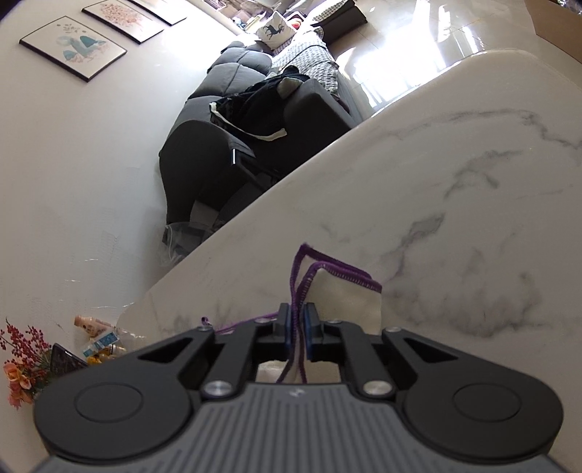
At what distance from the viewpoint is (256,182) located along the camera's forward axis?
0.860m

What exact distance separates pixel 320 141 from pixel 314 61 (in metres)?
0.966

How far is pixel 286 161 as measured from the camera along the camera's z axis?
1.081 metres

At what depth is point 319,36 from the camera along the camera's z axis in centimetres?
212.2

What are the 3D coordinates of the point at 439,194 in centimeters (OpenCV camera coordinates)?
(11.0, -4.0, 19.3)

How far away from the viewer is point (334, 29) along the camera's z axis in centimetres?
224.2

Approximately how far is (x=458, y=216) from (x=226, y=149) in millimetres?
948

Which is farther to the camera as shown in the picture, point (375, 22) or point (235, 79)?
point (375, 22)

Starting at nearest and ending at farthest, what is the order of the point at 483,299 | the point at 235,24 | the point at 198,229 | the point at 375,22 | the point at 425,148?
the point at 483,299
the point at 425,148
the point at 198,229
the point at 375,22
the point at 235,24

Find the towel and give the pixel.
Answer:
(346, 294)

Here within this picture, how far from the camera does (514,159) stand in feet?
0.498

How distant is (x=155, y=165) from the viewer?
1240 millimetres

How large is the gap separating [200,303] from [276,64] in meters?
2.372

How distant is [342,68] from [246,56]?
901mm

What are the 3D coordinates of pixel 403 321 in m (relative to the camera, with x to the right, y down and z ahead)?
(0.073, 0.055, 0.176)

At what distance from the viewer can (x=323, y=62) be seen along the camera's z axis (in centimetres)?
150.6

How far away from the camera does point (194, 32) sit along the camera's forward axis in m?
2.098

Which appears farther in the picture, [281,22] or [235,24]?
[235,24]
